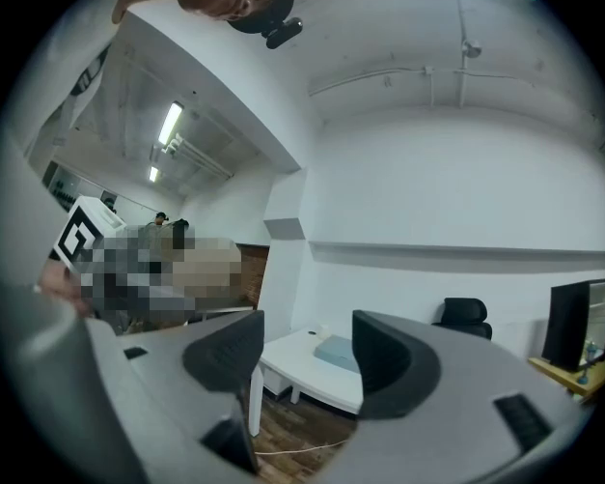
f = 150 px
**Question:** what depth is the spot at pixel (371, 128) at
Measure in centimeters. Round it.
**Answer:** 128

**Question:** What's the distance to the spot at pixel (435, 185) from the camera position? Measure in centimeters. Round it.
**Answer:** 83

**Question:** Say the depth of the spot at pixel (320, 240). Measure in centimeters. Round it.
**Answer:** 121

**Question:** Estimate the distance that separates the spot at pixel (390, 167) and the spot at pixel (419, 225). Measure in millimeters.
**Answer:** 580

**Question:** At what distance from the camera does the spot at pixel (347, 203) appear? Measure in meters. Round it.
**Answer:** 1.18

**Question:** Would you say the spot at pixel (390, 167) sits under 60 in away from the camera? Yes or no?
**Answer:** Yes

